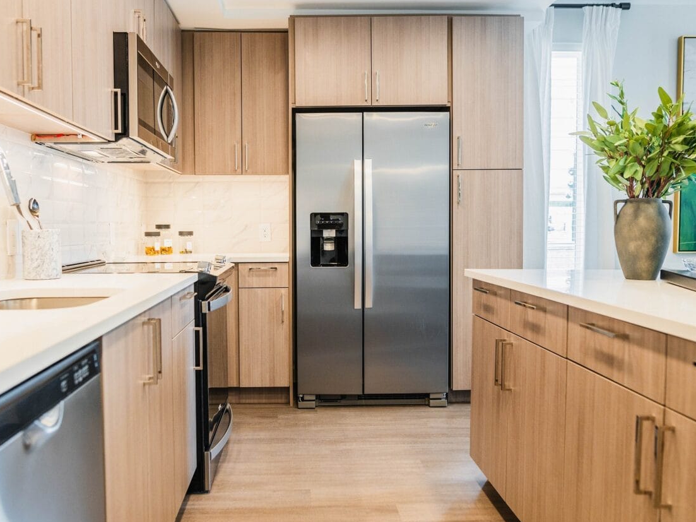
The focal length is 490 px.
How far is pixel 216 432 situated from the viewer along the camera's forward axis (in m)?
2.18

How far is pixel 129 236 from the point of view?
10.0 feet

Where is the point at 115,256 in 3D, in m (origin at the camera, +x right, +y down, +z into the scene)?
(-1.38, -0.03, 2.81)

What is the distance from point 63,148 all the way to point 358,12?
2.03 m

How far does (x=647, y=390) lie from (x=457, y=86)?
2.42m

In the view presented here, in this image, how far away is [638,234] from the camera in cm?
164

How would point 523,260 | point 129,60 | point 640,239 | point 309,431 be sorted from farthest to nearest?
point 523,260 → point 309,431 → point 129,60 → point 640,239

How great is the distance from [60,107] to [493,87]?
8.28 ft

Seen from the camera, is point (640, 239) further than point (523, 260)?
No

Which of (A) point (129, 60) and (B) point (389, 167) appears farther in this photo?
(B) point (389, 167)

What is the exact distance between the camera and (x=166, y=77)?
261cm

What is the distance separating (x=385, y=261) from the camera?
3036 millimetres

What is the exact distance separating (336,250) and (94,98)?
1656 mm

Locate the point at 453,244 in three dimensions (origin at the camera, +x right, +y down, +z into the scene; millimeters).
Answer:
(653, -105, 3124)

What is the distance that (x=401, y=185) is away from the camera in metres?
3.03

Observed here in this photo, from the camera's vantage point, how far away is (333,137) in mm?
2992

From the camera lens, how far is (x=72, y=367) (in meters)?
0.88

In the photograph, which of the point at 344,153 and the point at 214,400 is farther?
the point at 344,153

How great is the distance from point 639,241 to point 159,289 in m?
1.52

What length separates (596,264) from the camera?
12.1 feet

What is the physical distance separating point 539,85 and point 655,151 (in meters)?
2.22

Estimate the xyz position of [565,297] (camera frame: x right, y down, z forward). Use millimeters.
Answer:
(582, 98, 1371)

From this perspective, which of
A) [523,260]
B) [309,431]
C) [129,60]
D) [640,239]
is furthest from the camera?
[523,260]
